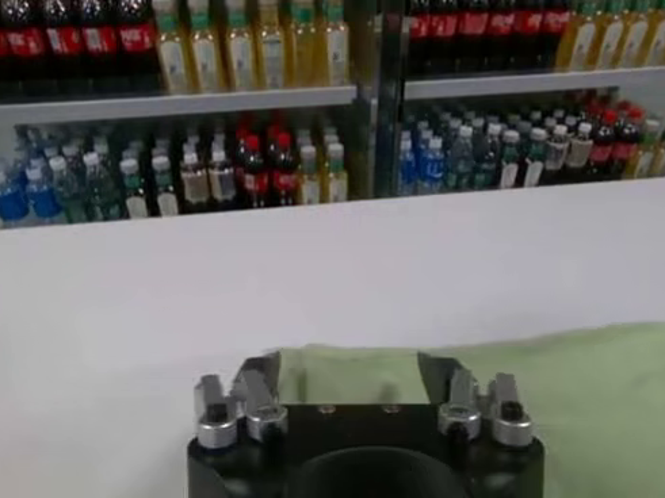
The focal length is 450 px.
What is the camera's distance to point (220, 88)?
1.00 meters

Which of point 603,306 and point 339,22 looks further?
point 339,22

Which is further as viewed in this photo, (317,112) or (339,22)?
(317,112)

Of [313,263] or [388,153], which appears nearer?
[313,263]

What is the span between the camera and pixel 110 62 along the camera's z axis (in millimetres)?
940

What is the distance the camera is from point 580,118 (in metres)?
1.32

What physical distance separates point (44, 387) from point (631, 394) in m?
0.32

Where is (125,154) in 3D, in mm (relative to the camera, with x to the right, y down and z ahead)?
(-510, -231, 1088)

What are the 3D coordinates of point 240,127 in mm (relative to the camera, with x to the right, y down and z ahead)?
(-238, -312, 1156)

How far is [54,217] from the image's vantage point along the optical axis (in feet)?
3.48

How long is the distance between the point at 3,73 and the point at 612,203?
1.11m

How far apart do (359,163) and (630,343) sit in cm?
88.8

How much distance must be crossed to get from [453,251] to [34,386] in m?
0.29

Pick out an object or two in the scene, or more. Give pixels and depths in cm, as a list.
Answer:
- cloth [595, 391]: 24.3 cm

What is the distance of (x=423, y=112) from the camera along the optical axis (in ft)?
4.35

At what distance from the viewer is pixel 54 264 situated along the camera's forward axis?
0.33m

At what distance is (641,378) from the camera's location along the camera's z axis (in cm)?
25.2

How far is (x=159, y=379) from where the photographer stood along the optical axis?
24.3 centimetres
